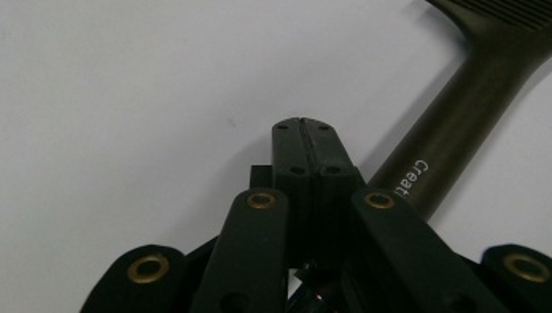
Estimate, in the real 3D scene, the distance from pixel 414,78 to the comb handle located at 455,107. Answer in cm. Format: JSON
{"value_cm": 2.8}
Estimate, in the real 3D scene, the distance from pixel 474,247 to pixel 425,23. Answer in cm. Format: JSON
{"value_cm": 7.8}
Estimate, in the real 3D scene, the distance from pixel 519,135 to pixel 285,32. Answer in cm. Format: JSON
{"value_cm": 8.4}
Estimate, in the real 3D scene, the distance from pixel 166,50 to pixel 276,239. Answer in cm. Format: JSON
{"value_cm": 9.2}
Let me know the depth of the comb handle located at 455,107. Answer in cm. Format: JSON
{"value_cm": 9.1}
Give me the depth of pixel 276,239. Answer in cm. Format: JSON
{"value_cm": 6.1}
